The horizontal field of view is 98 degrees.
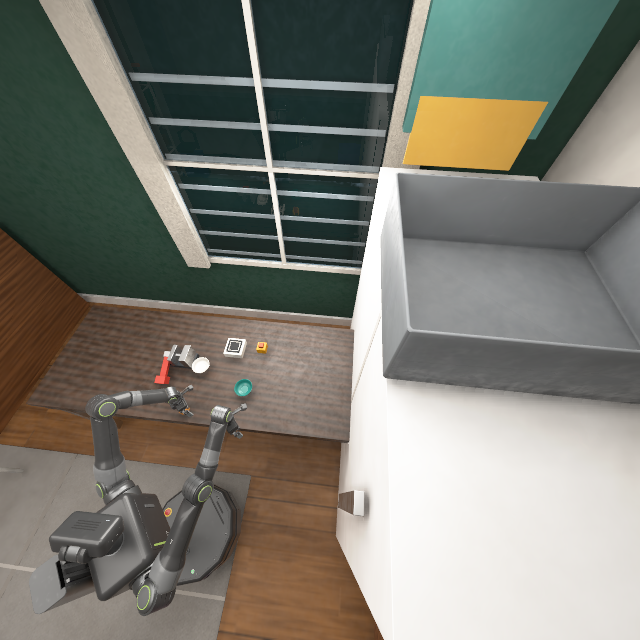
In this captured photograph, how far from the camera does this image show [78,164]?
1.707 metres

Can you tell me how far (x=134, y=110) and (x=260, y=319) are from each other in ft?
6.252

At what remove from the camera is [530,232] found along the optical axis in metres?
0.920

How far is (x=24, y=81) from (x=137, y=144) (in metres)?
0.549

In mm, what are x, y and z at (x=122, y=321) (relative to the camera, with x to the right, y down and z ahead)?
(-1442, 11, 2005)

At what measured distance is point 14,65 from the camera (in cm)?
131.3

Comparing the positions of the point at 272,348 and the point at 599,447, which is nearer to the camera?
the point at 599,447

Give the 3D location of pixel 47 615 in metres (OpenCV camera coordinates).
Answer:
(-1.698, 1.841, 1.711)

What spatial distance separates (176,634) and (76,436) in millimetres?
1616

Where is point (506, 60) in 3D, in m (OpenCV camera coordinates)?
(0.594, -0.826, 0.874)

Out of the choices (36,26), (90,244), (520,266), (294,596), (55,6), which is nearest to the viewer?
(520,266)

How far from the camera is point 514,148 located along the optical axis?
3.534 feet

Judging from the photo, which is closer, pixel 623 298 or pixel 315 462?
pixel 623 298

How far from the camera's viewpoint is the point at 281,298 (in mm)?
2652

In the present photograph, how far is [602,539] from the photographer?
0.535 m

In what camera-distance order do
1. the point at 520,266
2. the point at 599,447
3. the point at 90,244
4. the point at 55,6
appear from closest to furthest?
the point at 599,447, the point at 520,266, the point at 55,6, the point at 90,244

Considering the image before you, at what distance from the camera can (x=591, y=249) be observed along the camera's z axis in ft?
3.074

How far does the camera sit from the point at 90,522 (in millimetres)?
909

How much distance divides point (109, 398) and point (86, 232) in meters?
1.768

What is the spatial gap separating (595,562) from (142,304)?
3.517 m

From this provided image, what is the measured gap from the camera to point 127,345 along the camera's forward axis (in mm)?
1898

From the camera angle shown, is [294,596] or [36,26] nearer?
[36,26]

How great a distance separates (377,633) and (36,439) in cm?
289.5
